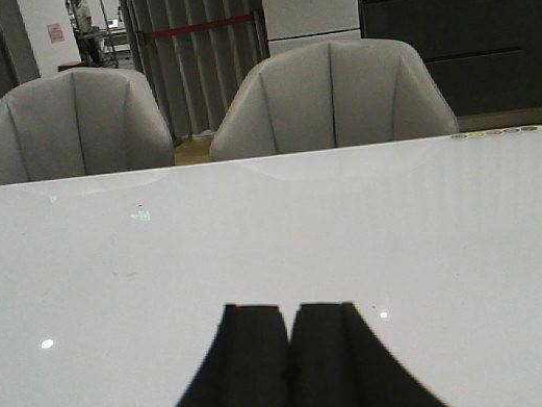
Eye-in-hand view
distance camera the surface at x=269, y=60 Close to 107.3 cm.
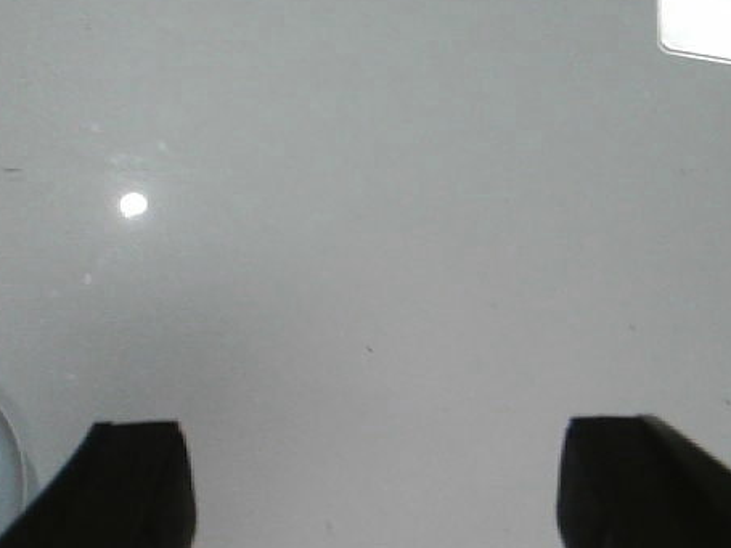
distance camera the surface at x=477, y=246 Close to 57.2 cm.
